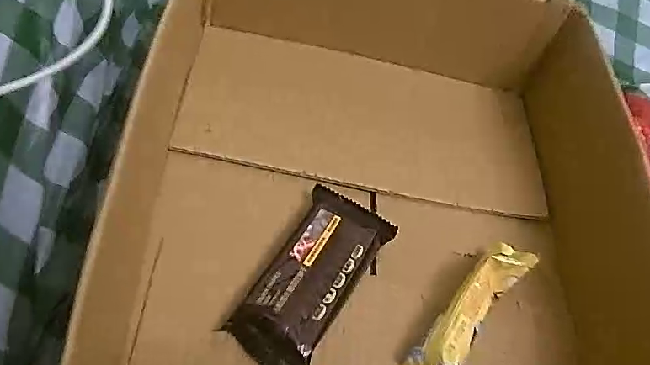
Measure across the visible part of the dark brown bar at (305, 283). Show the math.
Physical size ≈ 4.5 cm
Endpoints: (271, 262), (342, 306)
Size in the image = √((342 - 271)² + (306 - 262)²) = 84 px
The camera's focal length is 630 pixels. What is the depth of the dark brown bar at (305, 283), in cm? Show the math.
Distance from the camera = focal length · physical size / size in the image = 630 · 4.5 / 84 = 33.8 cm
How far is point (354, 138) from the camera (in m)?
0.417
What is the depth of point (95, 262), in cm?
23.3
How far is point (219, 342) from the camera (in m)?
0.324
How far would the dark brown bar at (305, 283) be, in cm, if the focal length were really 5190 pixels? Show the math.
Distance from the camera = focal length · physical size / size in the image = 5190 · 4.5 / 84 = 278.0 cm
